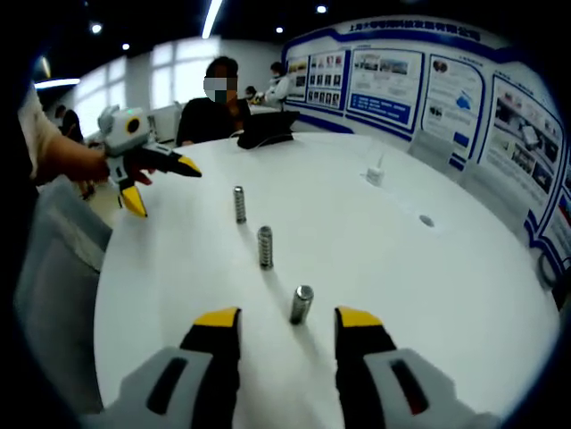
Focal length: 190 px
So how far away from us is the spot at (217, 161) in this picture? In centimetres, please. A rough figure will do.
Around 48 centimetres.

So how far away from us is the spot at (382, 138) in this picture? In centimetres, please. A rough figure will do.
Around 204 centimetres.

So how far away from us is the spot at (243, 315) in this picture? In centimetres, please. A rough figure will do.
Around 17 centimetres.

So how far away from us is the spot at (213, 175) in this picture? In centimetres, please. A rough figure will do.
Around 41 centimetres.

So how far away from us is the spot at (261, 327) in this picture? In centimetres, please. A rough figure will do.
Around 16 centimetres.

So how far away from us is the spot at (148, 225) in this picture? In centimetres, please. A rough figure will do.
Around 26 centimetres.

